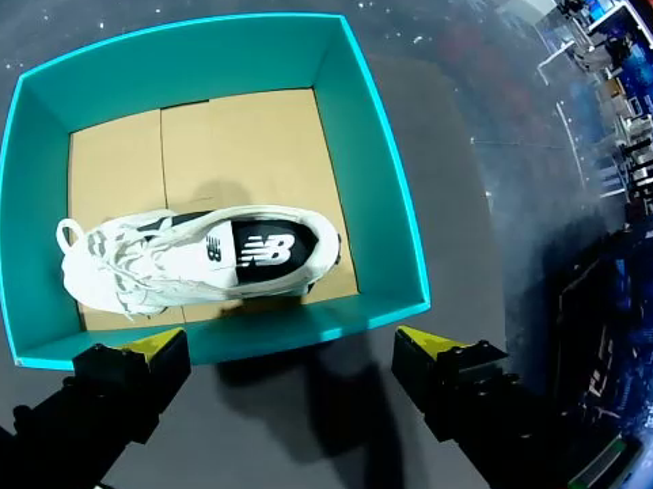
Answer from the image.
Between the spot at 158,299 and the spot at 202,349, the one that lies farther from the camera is the spot at 158,299.
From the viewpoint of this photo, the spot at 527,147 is 166.9 centimeters away.
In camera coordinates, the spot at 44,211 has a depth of 19.9 centimeters.
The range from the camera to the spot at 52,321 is 18.8 centimeters.
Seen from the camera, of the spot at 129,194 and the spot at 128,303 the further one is the spot at 129,194.
